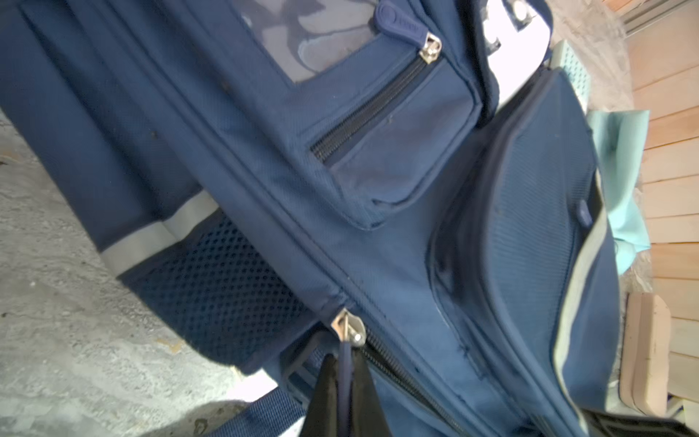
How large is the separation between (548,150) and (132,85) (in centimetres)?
22.1

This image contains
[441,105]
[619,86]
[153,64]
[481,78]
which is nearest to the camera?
[153,64]

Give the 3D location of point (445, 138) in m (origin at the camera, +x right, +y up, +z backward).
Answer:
(0.050, 0.039, -0.120)

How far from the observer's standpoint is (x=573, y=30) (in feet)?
1.281

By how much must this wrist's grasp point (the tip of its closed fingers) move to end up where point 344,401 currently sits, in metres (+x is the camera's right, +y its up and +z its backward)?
(0.001, 0.005, 0.027)

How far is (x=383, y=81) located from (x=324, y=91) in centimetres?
3.2

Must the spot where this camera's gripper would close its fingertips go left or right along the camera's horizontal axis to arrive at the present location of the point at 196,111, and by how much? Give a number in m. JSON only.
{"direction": "left", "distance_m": 0.047}

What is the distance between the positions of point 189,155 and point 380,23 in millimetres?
107

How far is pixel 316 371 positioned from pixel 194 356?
8.4cm

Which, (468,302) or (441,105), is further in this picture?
(441,105)

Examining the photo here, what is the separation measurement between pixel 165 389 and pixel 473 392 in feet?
0.522

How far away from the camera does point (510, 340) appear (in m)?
0.101

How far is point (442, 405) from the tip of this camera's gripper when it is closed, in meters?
0.052

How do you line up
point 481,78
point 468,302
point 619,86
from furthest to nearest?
point 619,86 > point 481,78 > point 468,302

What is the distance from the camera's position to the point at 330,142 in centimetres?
9.4

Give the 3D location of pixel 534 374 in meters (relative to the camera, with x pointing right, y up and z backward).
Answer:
(0.082, -0.060, -0.104)

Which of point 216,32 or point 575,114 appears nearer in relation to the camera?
point 216,32

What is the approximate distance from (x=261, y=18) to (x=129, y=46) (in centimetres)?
4.6

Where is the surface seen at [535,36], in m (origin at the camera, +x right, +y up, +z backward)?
(0.147, 0.133, -0.186)

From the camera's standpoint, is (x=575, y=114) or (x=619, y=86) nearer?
(x=575, y=114)

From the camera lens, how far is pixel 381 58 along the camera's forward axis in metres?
0.117

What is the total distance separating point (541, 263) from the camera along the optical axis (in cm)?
13.2

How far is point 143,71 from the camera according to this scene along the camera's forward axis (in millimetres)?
79

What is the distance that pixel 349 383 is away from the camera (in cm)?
7.2

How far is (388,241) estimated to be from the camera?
4.04 inches

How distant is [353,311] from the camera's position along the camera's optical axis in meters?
0.091

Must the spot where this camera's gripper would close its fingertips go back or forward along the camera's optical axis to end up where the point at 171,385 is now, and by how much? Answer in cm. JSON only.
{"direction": "forward", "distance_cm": 4.2}
